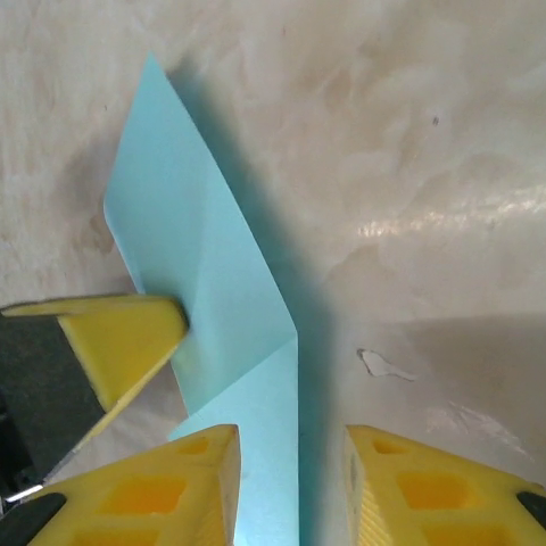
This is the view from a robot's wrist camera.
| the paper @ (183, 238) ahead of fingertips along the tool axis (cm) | 8 |
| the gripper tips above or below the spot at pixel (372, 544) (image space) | above |
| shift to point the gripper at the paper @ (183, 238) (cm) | left 4; up 2 |
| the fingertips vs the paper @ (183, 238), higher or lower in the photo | lower |
